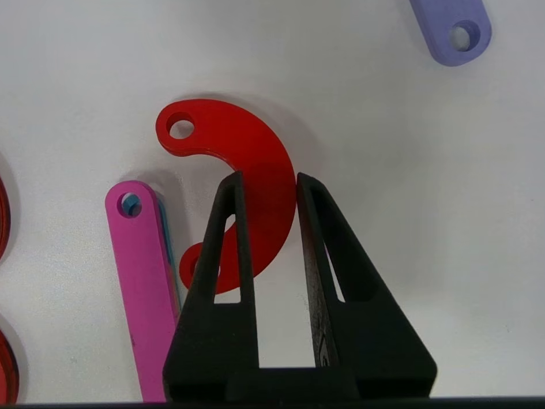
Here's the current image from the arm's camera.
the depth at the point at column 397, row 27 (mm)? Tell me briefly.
The camera is separated from the point at column 397, row 27 by 135 mm.
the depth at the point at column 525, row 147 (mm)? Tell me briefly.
The camera is separated from the point at column 525, row 147 by 139 mm.
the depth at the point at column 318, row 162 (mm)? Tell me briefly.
The camera is separated from the point at column 318, row 162 by 142 mm.
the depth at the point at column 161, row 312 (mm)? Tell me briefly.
The camera is separated from the point at column 161, row 312 by 143 mm.
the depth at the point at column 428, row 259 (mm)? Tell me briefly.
The camera is separated from the point at column 428, row 259 by 145 mm.
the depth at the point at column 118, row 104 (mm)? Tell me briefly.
The camera is separated from the point at column 118, row 104 by 142 mm.
